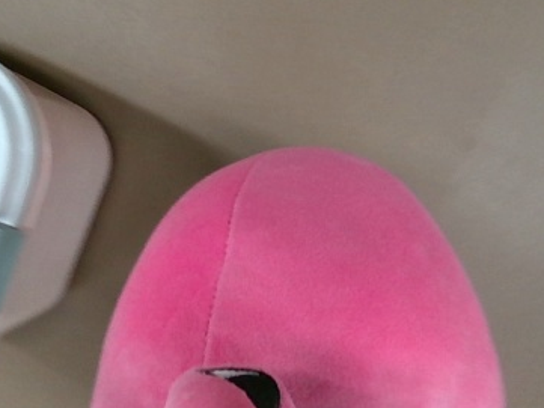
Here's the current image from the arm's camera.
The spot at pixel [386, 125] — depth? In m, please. Approximately 0.443 m.
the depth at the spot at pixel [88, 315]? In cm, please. Approximately 51.7 cm.
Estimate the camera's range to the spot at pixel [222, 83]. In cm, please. Approximately 47.3 cm.
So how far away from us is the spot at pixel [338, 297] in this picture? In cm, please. Approximately 17.9 cm.
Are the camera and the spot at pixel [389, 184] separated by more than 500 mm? No.
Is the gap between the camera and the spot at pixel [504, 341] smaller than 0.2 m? No.
